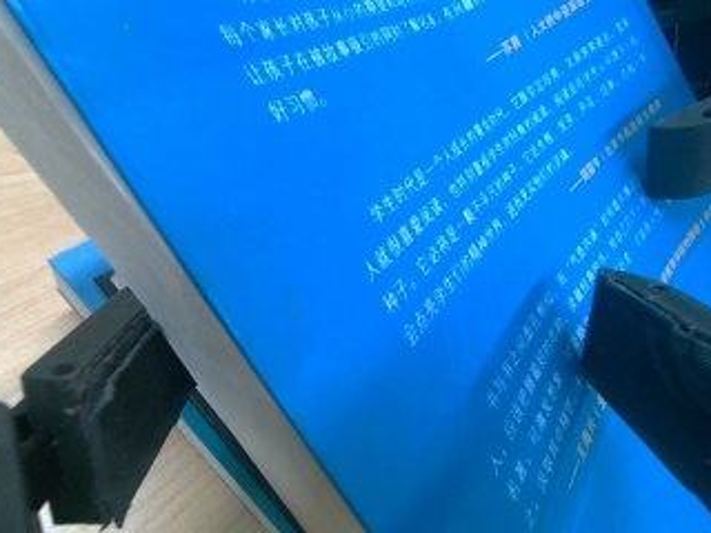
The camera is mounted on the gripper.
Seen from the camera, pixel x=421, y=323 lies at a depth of 7.3 centimeters.
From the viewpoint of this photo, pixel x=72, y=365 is 6.3 centimeters away.
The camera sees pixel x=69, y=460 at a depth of 6.2 centimeters.
